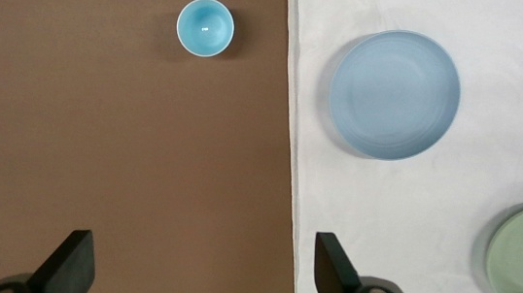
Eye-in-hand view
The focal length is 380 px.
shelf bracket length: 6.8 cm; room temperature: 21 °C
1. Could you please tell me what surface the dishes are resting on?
They are on a flat surface that is brown on the left and covered with white cloth on the right.
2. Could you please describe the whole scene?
The view looks down on a surface that is brown on the left and covered by a white cloth on the right. A small light blue bowl or cup sits on the brown part, while a blue plate and part of a pale green round dish are on the white cloth. Two dark gripper fingers are visible at the bottom edge.
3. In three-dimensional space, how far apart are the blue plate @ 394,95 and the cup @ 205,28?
30.8 cm
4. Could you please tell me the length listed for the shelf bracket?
The shelf bracket's listed length is 6.8 cm.
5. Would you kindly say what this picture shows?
It shows a small light blue bowl or cup, a blue plate and part of a pale green dish, seen from above with dark gripper fingers at the bottom.
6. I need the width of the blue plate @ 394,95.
20.3 cm
